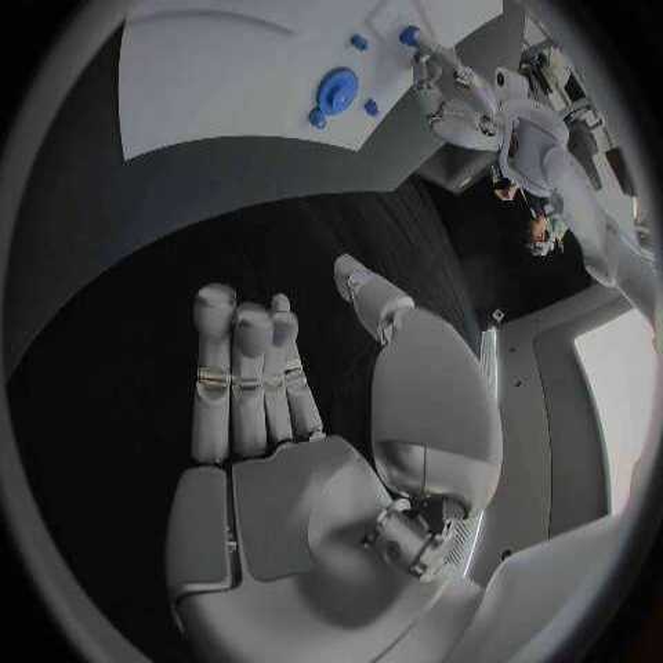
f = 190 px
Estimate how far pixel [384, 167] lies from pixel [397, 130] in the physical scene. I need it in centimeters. roughly 15.8 cm
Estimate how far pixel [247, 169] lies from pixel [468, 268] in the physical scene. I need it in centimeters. roughly 342.3 cm
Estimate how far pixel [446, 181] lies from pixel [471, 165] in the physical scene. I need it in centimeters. roughly 23.1 cm
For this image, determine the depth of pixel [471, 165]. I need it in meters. 0.910 m or so.
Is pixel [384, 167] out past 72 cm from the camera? no
